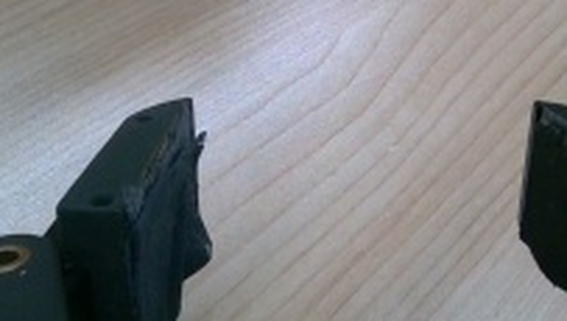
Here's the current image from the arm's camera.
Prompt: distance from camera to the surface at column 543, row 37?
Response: About 20.4 cm from the camera.

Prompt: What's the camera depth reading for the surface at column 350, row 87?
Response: The camera is 17.8 cm from the surface at column 350, row 87.

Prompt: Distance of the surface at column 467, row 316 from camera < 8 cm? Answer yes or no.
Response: no

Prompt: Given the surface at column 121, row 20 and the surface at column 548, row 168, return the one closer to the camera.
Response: The closer one is the surface at column 548, row 168.

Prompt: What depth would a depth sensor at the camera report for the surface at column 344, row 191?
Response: About 16.8 cm from the camera.

